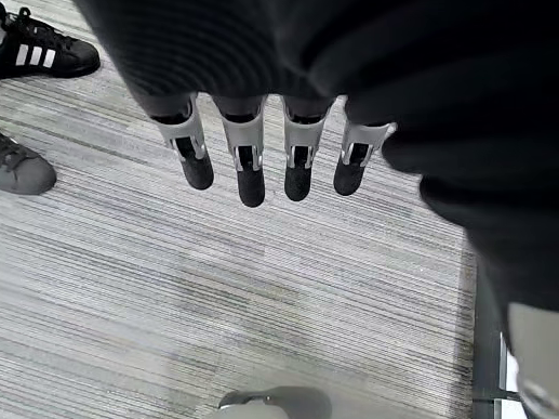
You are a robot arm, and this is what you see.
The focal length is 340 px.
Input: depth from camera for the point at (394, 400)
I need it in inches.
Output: 19.9 in, roughly.
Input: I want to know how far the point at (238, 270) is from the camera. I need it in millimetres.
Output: 568 mm, roughly.
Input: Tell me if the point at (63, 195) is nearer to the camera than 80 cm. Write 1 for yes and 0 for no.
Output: 1
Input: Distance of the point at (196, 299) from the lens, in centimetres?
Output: It's about 54.2 cm away.
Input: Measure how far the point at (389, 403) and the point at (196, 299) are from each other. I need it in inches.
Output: ~13.5 in
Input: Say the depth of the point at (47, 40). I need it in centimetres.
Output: Estimated at 66.7 cm.
